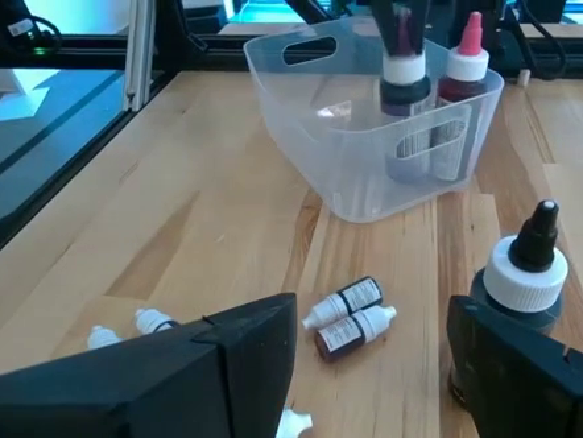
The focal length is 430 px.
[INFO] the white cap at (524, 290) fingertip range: 7 cm
